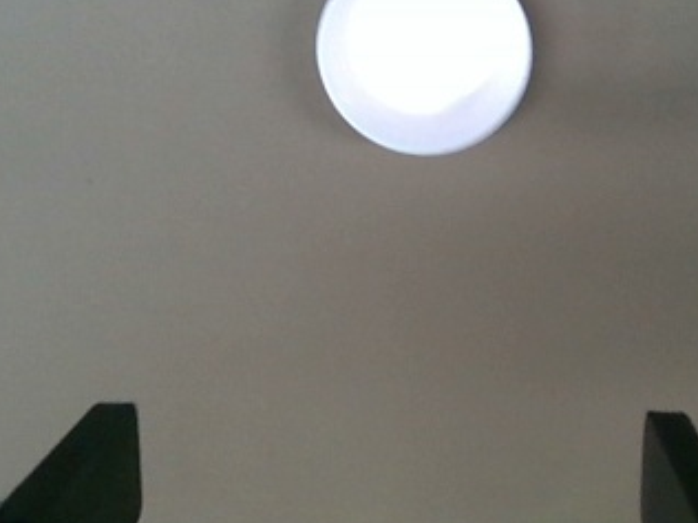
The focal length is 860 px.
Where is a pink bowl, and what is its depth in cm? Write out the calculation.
Location: (425, 47)
Endpoints: (314, 49), (533, 49)
Size in the image = 533 - 314 = 219 px
Real size ≈ 12.8 cm
Depth = focal length × real size / size in the image = 860 × 12.8 / 219 = 50.3 cm
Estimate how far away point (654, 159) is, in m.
0.54
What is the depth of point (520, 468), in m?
0.61
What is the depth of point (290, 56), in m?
0.52
